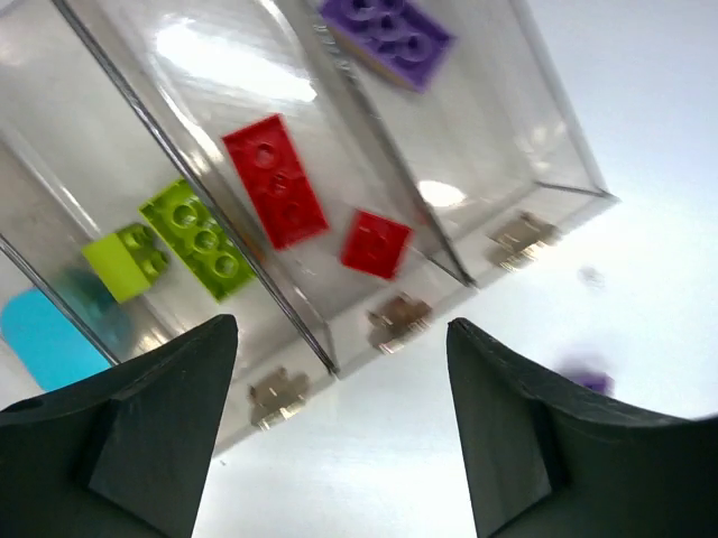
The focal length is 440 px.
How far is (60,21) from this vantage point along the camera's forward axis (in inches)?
8.00

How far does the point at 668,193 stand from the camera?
0.269 meters

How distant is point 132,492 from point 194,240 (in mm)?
151

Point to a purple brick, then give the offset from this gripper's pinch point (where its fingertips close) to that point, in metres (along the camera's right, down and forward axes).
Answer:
(387, 34), offset (0.021, -0.129, 0.052)

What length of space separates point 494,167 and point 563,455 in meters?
0.211

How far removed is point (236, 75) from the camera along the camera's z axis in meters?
0.219

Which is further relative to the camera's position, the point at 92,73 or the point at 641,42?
the point at 641,42

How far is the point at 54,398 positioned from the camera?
79 millimetres

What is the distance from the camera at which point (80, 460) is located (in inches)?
2.61

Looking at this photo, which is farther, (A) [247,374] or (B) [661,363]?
(B) [661,363]

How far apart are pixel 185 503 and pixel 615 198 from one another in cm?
27.6

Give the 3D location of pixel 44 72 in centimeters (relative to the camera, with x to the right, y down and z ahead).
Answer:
(-14.9, -9.8, 20.8)

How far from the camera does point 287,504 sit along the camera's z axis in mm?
299

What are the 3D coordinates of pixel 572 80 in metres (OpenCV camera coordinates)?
(0.122, -0.109, 0.242)

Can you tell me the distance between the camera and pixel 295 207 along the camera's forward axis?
21.9 cm

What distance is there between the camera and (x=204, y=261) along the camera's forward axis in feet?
0.733

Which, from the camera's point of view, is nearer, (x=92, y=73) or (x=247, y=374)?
(x=92, y=73)

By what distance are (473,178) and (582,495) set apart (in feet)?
0.691
